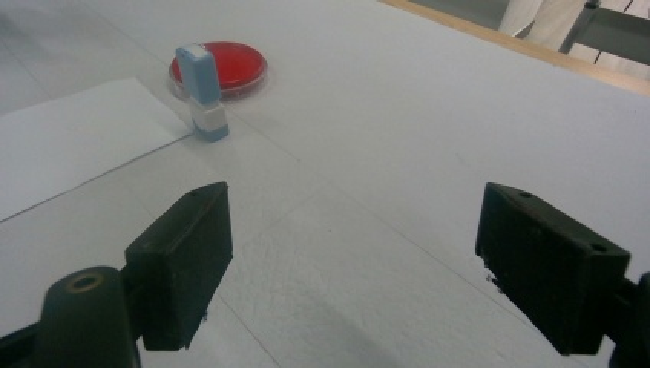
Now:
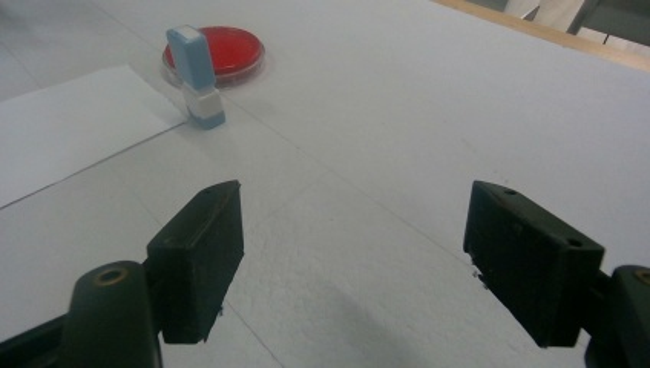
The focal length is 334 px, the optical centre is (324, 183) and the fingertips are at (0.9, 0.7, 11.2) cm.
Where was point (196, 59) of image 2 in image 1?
[204, 76]
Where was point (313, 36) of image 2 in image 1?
[314, 52]
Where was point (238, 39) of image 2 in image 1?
[241, 54]
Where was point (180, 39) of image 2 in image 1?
[189, 57]
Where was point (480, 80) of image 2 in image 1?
[473, 97]
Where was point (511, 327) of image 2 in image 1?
[500, 335]
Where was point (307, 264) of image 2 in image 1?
[306, 273]
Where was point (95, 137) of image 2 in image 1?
[103, 148]
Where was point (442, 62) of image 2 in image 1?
[437, 79]
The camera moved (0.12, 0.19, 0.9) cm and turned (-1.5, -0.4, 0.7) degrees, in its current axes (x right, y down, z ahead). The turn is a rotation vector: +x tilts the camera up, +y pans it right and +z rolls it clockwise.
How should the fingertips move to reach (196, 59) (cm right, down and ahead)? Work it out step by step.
In image 1: (204, 76)
Lens distortion: small
Corrected for the turn = (204, 76) rotated by (1.5, 0.4, -0.7) degrees = (204, 68)
Disparity in y = 68 - 59 = 9 px, too small to triangulate
Estimated depth: about 18.8 cm
Right of the camera = (x - centre x) * depth / focal length = (196 - 324) * 18.8 / 334 = -7.2 cm
Down from the camera = (y - centre y) * depth / focal length = (59 - 183) * 18.8 / 334 = -7.0 cm
From the fingertips = (right, down, depth) - fingertips = (-7.2, -7.0, 18.8) - (0.9, 0.7, 11.2) = (-8.1, -7.7, 7.6) cm
Between the fingers? no
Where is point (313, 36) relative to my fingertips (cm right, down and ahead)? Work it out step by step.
In image 1: (314, 52)
Lens distortion: small
Corrected for the turn = (314, 52) rotated by (1.5, 0.4, -0.7) degrees = (315, 42)
Disparity in y = 42 - 36 = 6 px, too small to triangulate
Estimated depth: about 32.4 cm
Right of the camera = (x - centre x) * depth / focal length = (313 - 324) * 32.4 / 334 = -1.1 cm
Down from the camera = (y - centre y) * depth / focal length = (36 - 183) * 32.4 / 334 = -14.3 cm
From the fingertips = (right, down, depth) - fingertips = (-1.1, -14.3, 32.4) - (0.9, 0.7, 11.2) = (-2.0, -15.0, 21.2) cm
Between the fingers? no
